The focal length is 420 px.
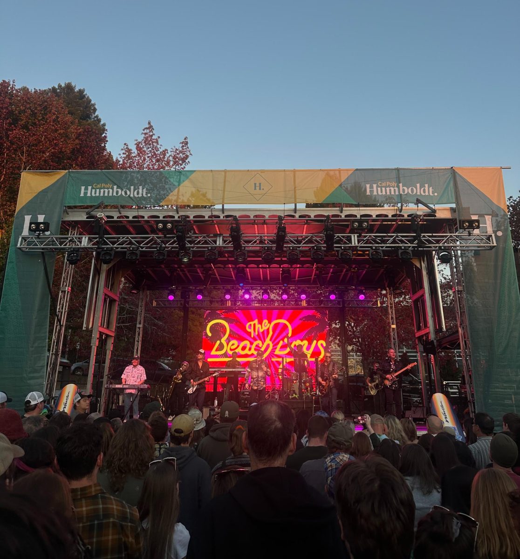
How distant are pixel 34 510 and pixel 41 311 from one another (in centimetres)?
1237

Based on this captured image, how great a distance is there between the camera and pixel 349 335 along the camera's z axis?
24953 millimetres

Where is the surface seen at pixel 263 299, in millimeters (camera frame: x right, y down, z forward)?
(146, 848, 17562)

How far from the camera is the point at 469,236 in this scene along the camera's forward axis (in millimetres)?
11719

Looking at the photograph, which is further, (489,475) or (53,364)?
(53,364)

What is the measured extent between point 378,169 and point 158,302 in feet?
35.7

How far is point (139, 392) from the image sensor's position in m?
11.8

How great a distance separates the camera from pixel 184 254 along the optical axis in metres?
12.0

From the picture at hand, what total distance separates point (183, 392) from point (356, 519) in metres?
11.9

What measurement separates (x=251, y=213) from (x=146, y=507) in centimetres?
1024

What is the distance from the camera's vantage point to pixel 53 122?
896 inches

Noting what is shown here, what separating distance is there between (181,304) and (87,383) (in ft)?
19.5

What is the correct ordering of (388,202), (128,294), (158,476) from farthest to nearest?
1. (128,294)
2. (388,202)
3. (158,476)

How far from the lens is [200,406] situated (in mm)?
12844

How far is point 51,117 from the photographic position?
2225 centimetres

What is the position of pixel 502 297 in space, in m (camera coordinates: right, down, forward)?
(6.66, 0.49, 11.52)

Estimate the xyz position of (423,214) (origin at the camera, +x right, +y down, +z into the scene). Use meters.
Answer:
(4.67, -1.87, 11.96)

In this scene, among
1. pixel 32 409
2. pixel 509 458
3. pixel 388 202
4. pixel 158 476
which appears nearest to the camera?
pixel 158 476

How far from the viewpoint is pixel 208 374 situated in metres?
13.2

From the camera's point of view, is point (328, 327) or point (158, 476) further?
point (328, 327)

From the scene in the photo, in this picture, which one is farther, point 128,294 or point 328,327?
point 128,294

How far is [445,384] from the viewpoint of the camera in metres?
17.5

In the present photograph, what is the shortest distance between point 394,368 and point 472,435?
4177mm
